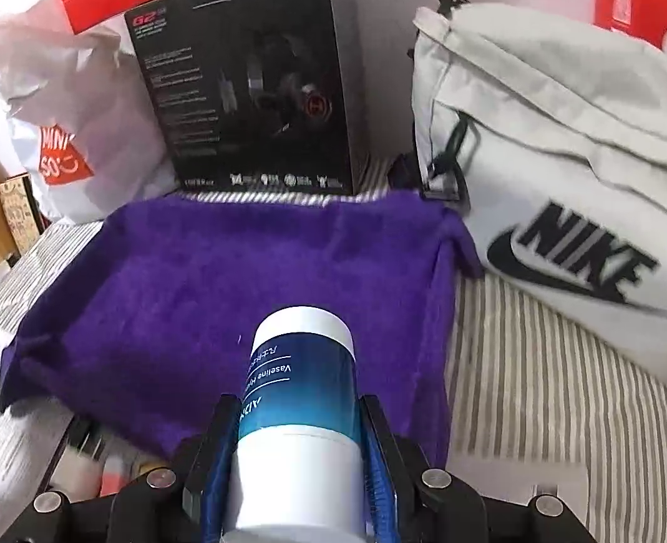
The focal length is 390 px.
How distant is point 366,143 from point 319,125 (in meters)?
0.094

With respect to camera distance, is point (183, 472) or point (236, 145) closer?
point (183, 472)

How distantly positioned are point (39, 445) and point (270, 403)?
10.01 inches

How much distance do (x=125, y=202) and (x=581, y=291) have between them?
0.465 meters

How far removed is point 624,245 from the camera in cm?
17.9

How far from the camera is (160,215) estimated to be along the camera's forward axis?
1.161 ft

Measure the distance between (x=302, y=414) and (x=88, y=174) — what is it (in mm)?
399

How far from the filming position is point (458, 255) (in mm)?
276

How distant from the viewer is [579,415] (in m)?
0.196

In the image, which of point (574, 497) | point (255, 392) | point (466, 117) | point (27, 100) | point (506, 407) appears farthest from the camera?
point (27, 100)

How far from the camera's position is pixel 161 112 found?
0.361 metres

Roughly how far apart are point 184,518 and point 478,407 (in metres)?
0.195

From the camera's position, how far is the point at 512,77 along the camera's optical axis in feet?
0.674

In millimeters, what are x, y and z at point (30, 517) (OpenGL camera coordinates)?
(-59, -47, -45)

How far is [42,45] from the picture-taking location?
24.9 cm

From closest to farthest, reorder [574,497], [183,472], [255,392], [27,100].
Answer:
1. [183,472]
2. [255,392]
3. [574,497]
4. [27,100]

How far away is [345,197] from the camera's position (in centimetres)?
38.8

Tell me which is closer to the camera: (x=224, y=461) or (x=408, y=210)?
(x=224, y=461)

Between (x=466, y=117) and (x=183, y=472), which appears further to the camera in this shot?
(x=466, y=117)

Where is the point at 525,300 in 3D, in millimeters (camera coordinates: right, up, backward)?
(147, -19, -268)

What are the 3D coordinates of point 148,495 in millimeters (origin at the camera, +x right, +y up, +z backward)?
(-36, -44, -60)

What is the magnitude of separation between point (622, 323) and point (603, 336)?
0.94 inches

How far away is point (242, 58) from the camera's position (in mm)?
304
